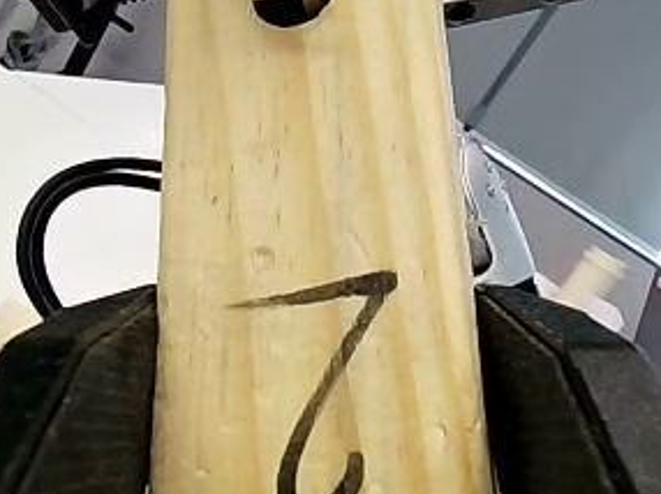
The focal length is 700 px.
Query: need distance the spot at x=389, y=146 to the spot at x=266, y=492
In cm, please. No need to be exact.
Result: approx 5 centimeters
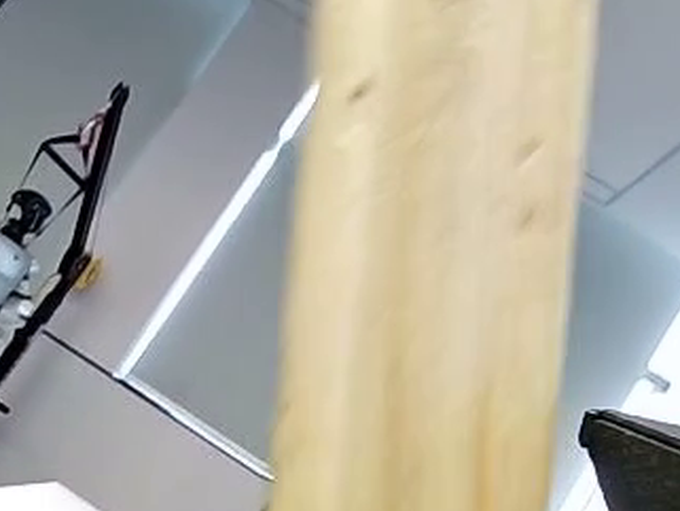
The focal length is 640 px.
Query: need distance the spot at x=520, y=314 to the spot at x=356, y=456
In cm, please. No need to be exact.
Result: approx 3 centimeters
